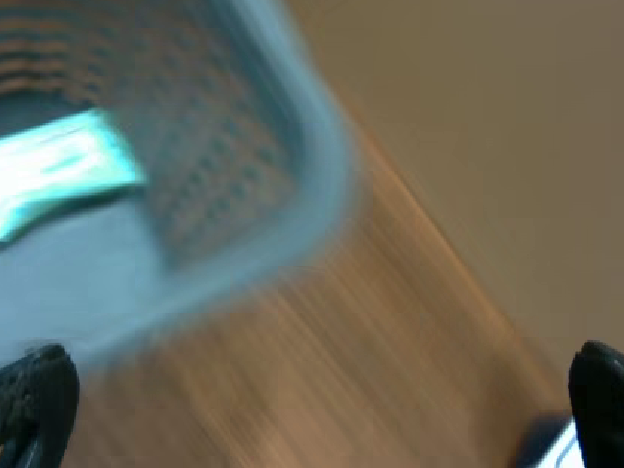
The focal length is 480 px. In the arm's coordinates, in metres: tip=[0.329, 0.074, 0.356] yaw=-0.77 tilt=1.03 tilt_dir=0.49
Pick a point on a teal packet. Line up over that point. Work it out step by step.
Teal packet: at (33, 171)
Going straight down, the gripper lands at: (111, 437)
Offset right in the picture ≈ -0.105 m
Offset up in the picture ≈ 0.190 m
Picture right, in the arm's axes = (cos(yaw), sin(yaw)) = (cos(-0.77), sin(-0.77)) = (0.718, -0.696)
Picture up, in the arm's axes = (-sin(yaw), cos(yaw)) = (0.696, 0.718)
Move = offset right × picture right + offset up × picture up = -0.105 × (0.718, -0.696) + 0.190 × (0.696, 0.718) = (0.057, 0.209) m
Target = tip + move = (0.329, 0.074) + (0.057, 0.209) = (0.386, 0.283) m
Length of the move = √(0.057² + 0.209²) = 0.217 m
Already lined up (within 0.02 m)? 0.217 ≥ 0.02, so no
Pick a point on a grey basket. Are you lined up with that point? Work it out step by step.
Grey basket: at (20, 28)
Going straight down, the gripper lands at: (111, 437)
Offset right in the picture ≈ -0.138 m
Offset up in the picture ≈ 0.279 m
Picture right, in the arm's axes = (cos(yaw), sin(yaw)) = (cos(-0.77), sin(-0.77)) = (0.718, -0.696)
Picture up, in the arm's axes = (-sin(yaw), cos(yaw)) = (0.696, 0.718)
Move = offset right × picture right + offset up × picture up = -0.138 × (0.718, -0.696) + 0.279 × (0.696, 0.718) = (0.095, 0.296) m
Target = tip + move = (0.329, 0.074) + (0.095, 0.296) = (0.424, 0.370) m
Length of the move = √(0.095² + 0.296²) = 0.311 m
Lined up (within 0.02 m)? 0.311 ≥ 0.02, so no
